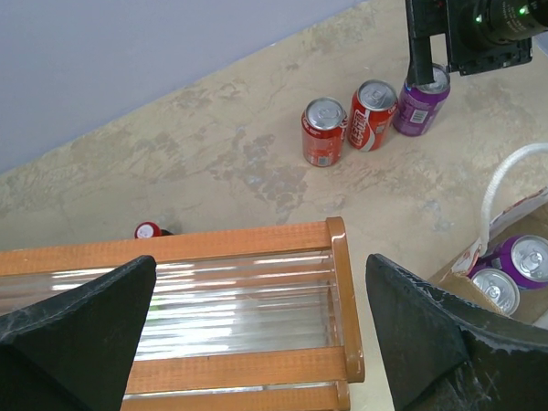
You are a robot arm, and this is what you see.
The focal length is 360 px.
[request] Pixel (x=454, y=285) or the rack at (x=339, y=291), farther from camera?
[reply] Pixel (x=454, y=285) is more distant.
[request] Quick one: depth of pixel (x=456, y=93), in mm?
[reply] 610 mm.
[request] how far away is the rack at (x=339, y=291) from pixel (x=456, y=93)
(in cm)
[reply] My estimate is 53.8 cm.
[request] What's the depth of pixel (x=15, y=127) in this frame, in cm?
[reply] I'd estimate 58.2 cm.
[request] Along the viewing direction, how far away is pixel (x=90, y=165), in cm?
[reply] Estimated at 63.2 cm.
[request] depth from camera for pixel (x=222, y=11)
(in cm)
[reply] Around 58.1 cm.
